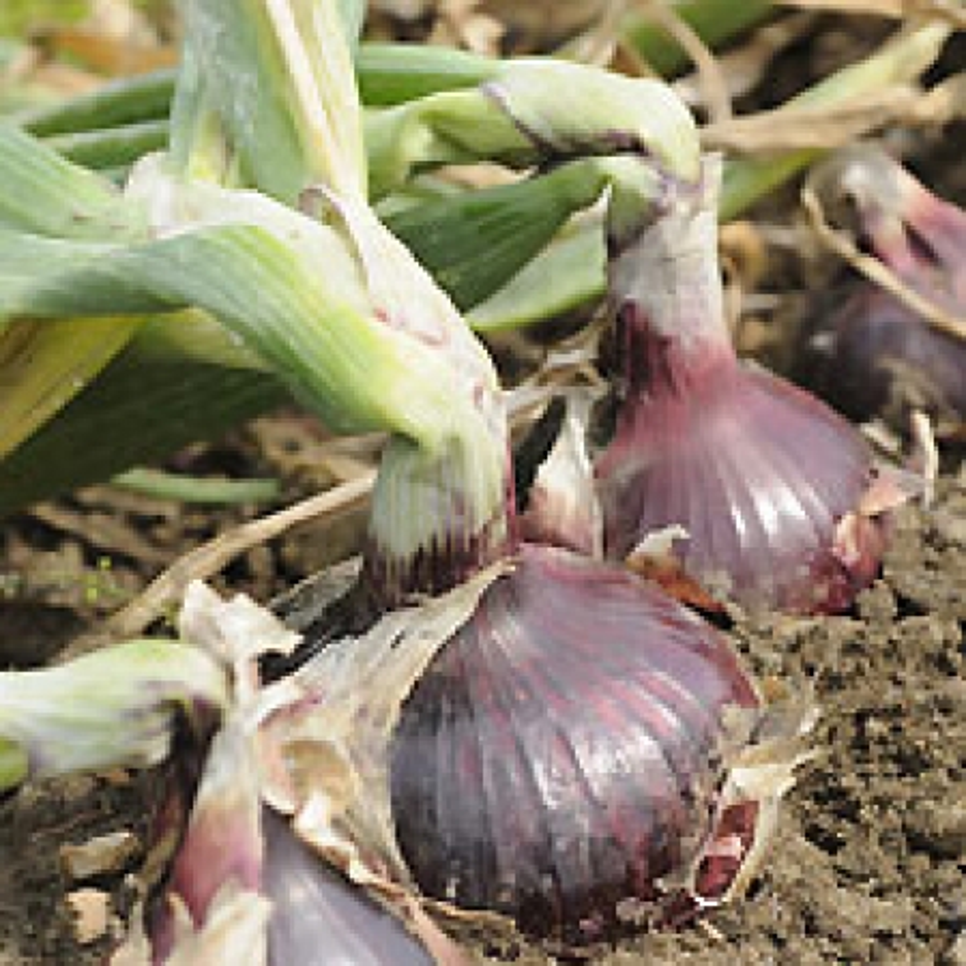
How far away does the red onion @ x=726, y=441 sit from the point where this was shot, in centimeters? I'd estimate 82.1 cm.
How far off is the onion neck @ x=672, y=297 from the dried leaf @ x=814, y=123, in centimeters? I'd say 17.1 cm.
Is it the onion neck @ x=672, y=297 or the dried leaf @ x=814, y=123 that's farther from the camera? The dried leaf, I'd say.
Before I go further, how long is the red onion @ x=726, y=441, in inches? That's around 3.9 in.
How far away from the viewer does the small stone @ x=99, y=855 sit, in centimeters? That's 76.3 cm.
